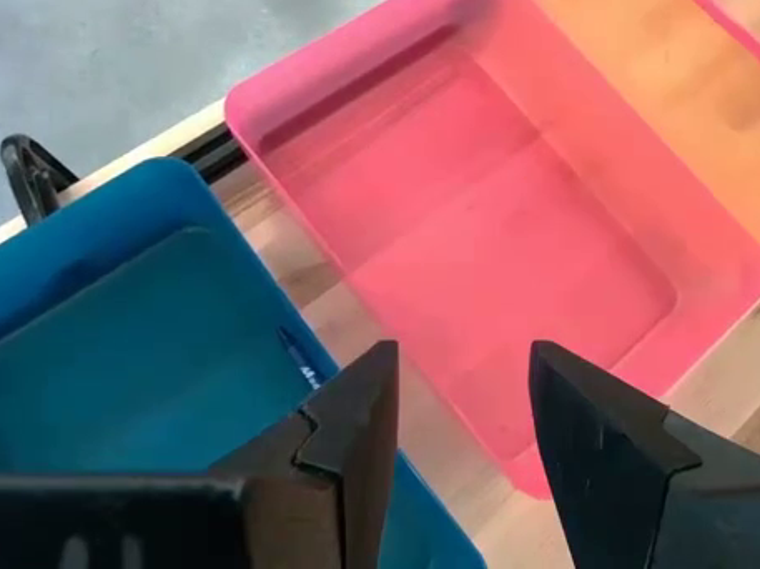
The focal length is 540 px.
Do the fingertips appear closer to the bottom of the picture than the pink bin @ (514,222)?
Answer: Yes.
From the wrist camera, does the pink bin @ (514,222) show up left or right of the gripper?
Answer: That's right.
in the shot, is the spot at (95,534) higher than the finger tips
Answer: No.
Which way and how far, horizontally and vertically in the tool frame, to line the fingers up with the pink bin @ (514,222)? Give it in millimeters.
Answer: Move 47 mm right and 31 mm down.
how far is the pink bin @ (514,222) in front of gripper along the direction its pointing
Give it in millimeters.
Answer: I'd say 240 mm.
